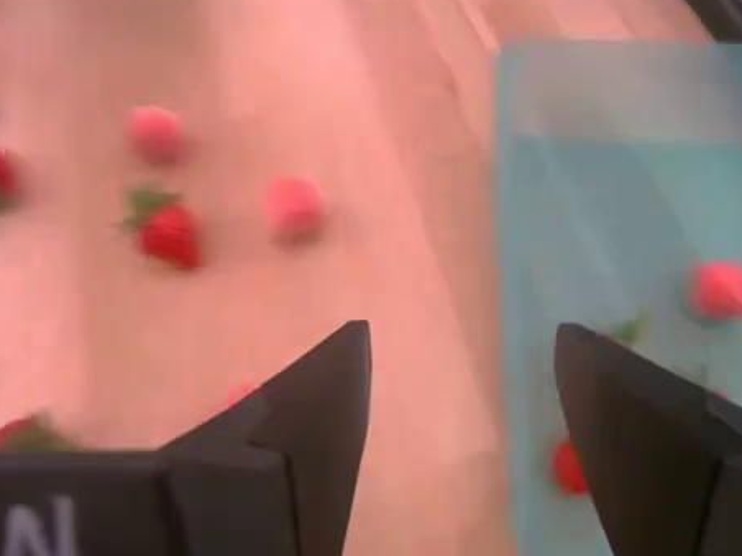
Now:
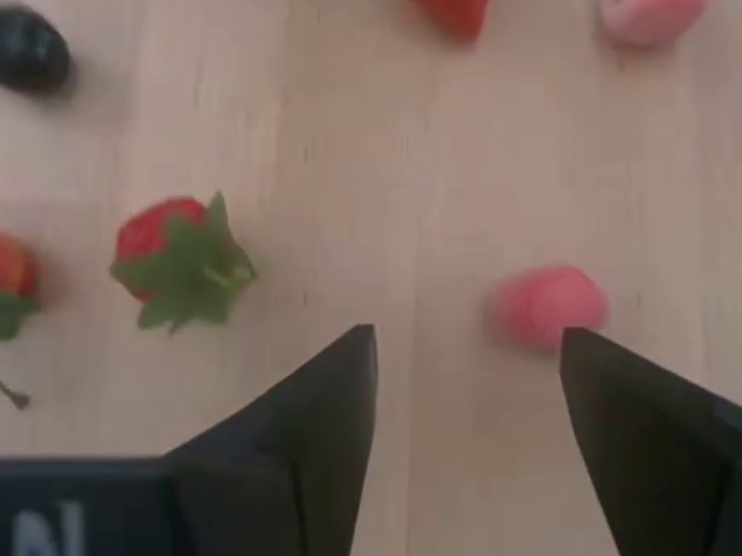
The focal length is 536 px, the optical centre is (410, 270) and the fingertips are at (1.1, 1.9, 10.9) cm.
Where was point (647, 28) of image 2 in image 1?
[294, 230]
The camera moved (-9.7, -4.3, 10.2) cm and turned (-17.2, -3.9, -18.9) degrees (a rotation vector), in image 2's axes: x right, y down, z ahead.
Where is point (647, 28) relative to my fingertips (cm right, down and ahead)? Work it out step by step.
Match in image 1: (294, 230)
Lens distortion: small
Corrected for the turn = (294, 230) rotated by (17.2, 3.9, 18.9) degrees = (372, 31)
Parallax in x = 372 - 647 = -275 px
Pixels from centre = 372 - 410 = -38 px
Depth = (focal length * move right - pixels from centre * move ahead) / parallax = (536 * (-9.7) - (-38) * 10.2) / (-275) = (-5199.2 - (-387.6)) / (-275) = -4811.6 / (-275) = 17.5 cm
Right of the camera = (x - centre x) * depth / focal length = (647 - 410) * 17.5 / 536 = 7.7 cm
Down from the camera = (y - centre y) * depth / focal length = (28 - 270) * 17.5 / 536 = -7.9 cm
From the fingertips = (right, down, depth) - fingertips = (7.7, -7.9, 17.5) - (1.1, 1.9, 10.9) = (6.6, -9.8, 6.6) cm
Would the fingertips close on that exact spot? no
